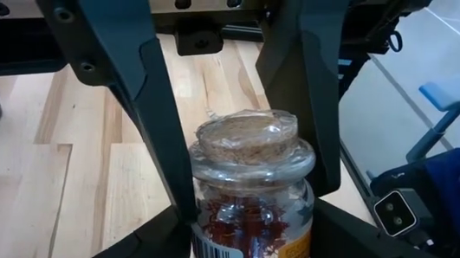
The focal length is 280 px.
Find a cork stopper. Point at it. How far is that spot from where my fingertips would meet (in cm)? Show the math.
Where the fingertips would meet: at (247, 207), depth ≈ 11.0 cm
Cork stopper: at (250, 138), depth ≈ 7.4 cm
Ahead = object depth - fingertip depth = 7.4 - 11.0 = -3.6 cm
Right of the fingertips ≈ -0.2 cm
Down from the fingertips ≈ -2.4 cm
Distance = √(ahead² + right² + down²) = √((-3.6)² + (-0.2)² + (-2.4)²) = 4.3 cm
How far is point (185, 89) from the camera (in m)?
0.449
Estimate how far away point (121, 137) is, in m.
0.361
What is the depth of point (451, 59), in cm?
248.0
